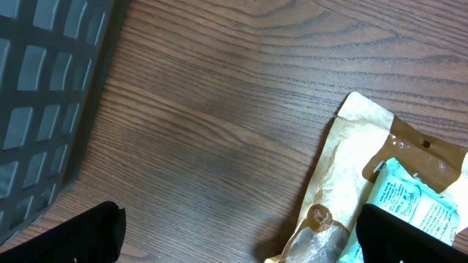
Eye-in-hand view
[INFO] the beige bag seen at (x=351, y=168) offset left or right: 9.8 cm right.
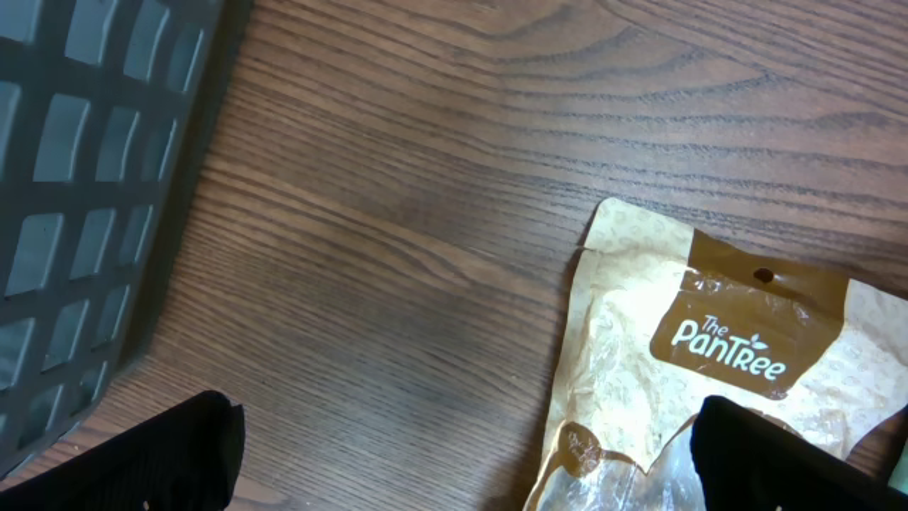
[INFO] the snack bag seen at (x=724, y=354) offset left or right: 12.2 cm right.
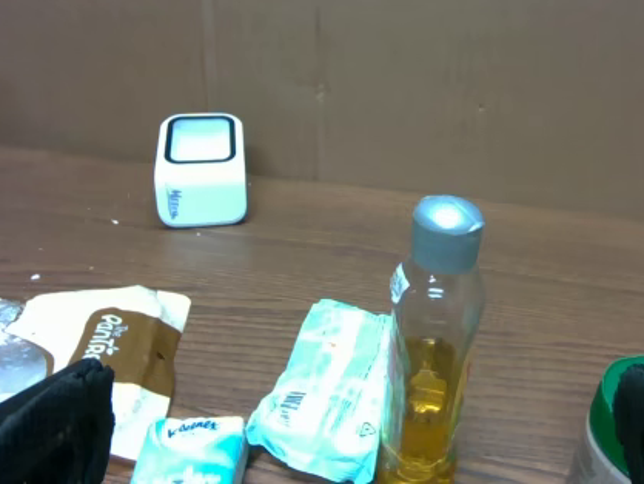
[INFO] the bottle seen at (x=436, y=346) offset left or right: 2.6 cm right.
